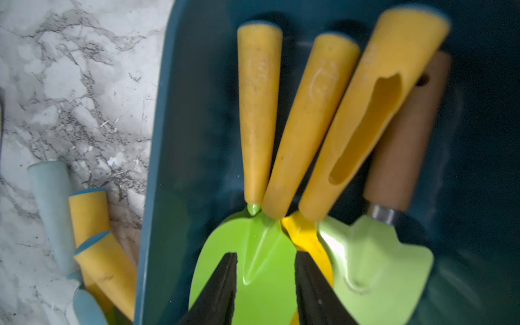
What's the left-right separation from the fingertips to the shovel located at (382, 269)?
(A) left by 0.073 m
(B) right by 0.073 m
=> (B) right by 0.073 m
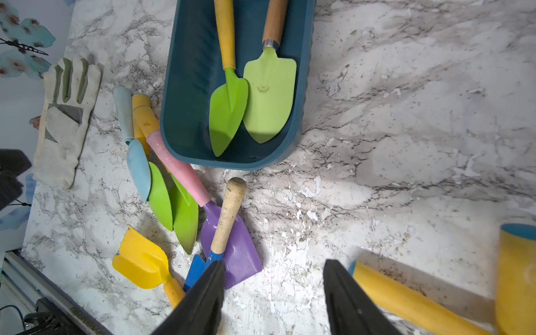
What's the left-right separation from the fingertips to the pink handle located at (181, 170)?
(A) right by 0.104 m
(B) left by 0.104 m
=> (B) left by 0.104 m
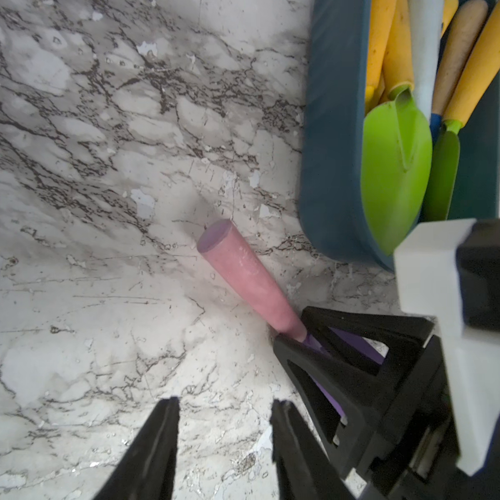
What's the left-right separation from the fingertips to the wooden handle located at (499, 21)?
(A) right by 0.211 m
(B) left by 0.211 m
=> (A) right by 0.211 m
